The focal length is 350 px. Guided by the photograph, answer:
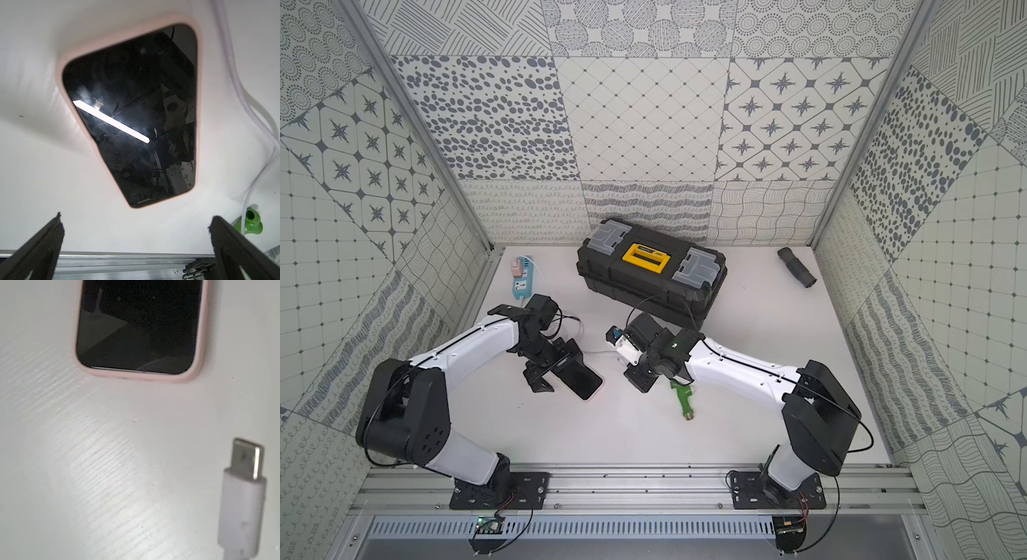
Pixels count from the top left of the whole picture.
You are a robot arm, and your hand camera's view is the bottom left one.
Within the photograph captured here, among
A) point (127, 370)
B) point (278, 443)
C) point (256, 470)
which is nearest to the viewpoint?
point (256, 470)

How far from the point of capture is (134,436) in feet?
0.71

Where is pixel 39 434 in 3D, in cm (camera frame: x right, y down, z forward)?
(-5.7, 0.8, 23.8)

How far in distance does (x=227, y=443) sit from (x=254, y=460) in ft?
0.41

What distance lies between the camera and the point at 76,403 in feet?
0.76

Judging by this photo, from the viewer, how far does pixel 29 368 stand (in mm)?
244

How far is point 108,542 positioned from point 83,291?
0.465 feet

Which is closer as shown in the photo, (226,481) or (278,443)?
(226,481)

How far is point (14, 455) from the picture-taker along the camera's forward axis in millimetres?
242

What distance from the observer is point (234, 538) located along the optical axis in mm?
79

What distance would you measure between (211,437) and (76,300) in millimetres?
118

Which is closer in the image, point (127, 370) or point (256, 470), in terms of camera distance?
point (256, 470)

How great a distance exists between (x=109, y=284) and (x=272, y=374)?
0.11 m

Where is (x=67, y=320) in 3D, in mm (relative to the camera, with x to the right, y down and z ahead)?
(-42, -58, 238)

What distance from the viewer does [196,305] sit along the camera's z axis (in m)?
0.20

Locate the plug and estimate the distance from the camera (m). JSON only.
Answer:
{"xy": [248, 457], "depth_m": 0.078}

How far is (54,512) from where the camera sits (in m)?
0.23

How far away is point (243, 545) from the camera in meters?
0.08
